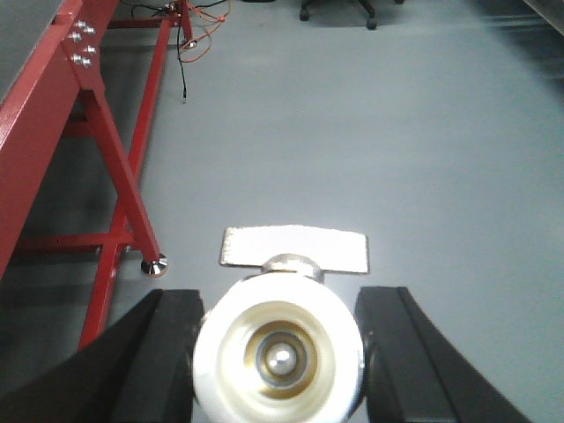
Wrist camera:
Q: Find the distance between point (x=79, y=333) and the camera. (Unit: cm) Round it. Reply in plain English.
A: The range from the camera to point (x=79, y=333) is 120 cm.
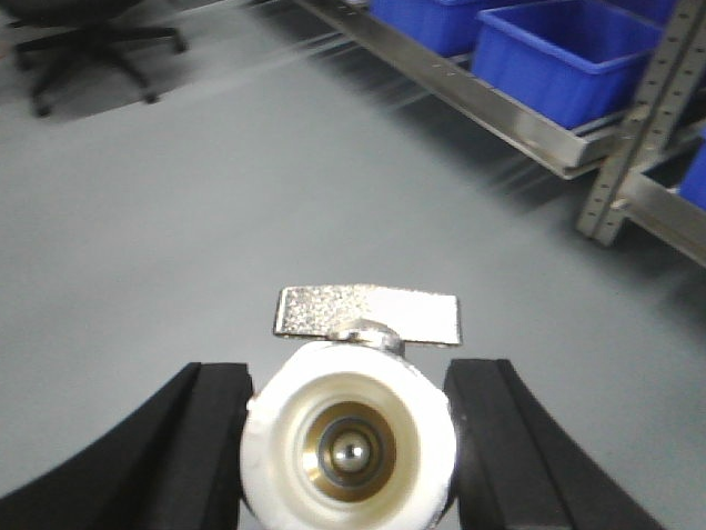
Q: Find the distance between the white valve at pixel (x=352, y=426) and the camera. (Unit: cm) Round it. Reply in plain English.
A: The range from the camera to the white valve at pixel (x=352, y=426) is 11 cm.
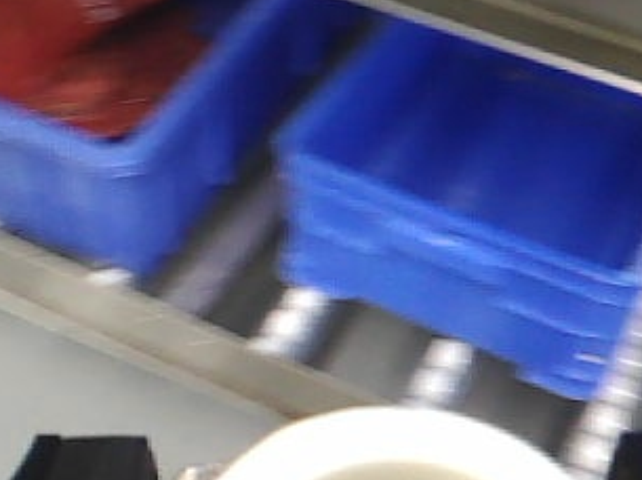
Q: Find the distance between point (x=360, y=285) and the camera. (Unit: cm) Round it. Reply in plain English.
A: The range from the camera to point (x=360, y=285) is 94 cm.
